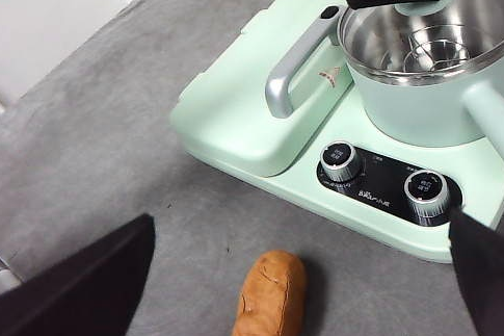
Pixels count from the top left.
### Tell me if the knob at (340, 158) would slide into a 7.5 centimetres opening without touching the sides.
Yep

